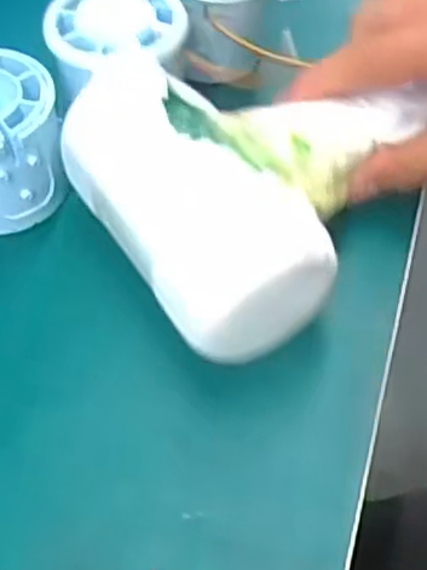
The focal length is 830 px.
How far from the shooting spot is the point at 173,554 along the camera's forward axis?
0.27 metres

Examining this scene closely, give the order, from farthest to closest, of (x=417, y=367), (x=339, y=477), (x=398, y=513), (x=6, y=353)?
(x=417, y=367) > (x=398, y=513) > (x=6, y=353) > (x=339, y=477)

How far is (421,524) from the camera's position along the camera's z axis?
448mm

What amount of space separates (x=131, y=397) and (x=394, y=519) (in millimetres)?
218

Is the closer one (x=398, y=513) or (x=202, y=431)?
(x=202, y=431)

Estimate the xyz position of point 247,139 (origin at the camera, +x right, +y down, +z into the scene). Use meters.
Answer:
(0.013, -0.054, 0.308)

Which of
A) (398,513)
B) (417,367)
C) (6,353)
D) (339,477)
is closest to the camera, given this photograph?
(339,477)

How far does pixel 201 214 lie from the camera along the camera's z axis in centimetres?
29.2

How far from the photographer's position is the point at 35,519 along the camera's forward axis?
278mm

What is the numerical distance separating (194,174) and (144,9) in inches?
3.47

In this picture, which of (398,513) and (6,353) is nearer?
(6,353)

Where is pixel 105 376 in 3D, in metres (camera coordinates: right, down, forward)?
(-0.038, 0.032, 0.303)

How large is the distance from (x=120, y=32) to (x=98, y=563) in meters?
0.20

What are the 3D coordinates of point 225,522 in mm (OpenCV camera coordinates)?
(4, 76, 275)

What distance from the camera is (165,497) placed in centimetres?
28.1

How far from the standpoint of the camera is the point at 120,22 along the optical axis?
0.33 meters

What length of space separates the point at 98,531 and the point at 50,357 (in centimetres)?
6.4

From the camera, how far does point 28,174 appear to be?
32.4 centimetres

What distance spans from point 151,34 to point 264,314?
0.403ft

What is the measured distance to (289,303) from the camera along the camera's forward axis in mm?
291

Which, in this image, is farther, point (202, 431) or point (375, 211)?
point (375, 211)

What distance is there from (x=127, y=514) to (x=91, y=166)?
12.1 cm

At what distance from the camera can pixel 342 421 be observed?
0.955ft
